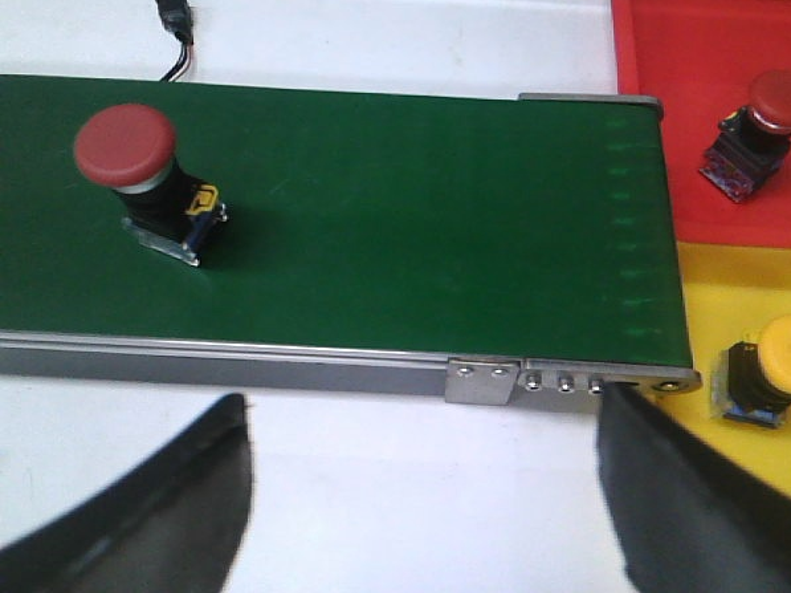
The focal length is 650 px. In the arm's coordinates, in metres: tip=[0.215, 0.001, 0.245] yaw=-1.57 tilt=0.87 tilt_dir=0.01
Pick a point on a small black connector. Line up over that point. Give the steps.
Small black connector: at (175, 12)
Spot straight below the gripper: (444, 560)
Gap right in the picture ≈ -0.180 m
Gap up in the picture ≈ 0.351 m
Picture right, in the arm's axes = (cos(yaw), sin(yaw)) = (cos(-1.57), sin(-1.57)) = (0.001, -1.000)
Picture up, in the arm's axes = (-sin(yaw), cos(yaw)) = (1.000, 0.001)
Move = gap right × picture right + gap up × picture up = -0.180 × (0.001, -1.000) + 0.351 × (1.000, 0.001) = (0.351, 0.180) m
Target = tip + move = (0.215, 0.001) + (0.351, 0.180) = (0.566, 0.181) m
Distance to move = √(0.351² + 0.180²) = 0.394 m
Lined up already (within 0.02 m)? 0.394 ≥ 0.02, so no
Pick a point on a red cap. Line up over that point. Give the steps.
Red cap: at (125, 145)
Spot straight below the gripper: (444, 560)
Gap right in the picture ≈ -0.119 m
Gap up in the picture ≈ 0.134 m
Picture right, in the arm's axes = (cos(yaw), sin(yaw)) = (cos(-1.57), sin(-1.57)) = (0.001, -1.000)
Picture up, in the arm's axes = (-sin(yaw), cos(yaw)) = (1.000, 0.001)
Move = gap right × picture right + gap up × picture up = -0.119 × (0.001, -1.000) + 0.134 × (1.000, 0.001) = (0.134, 0.119) m
Target = tip + move = (0.215, 0.001) + (0.134, 0.119) = (0.349, 0.120) m
Distance to move = √(0.134² + 0.119²) = 0.179 m
Lined up already (within 0.02 m)? 0.179 ≥ 0.02, so no
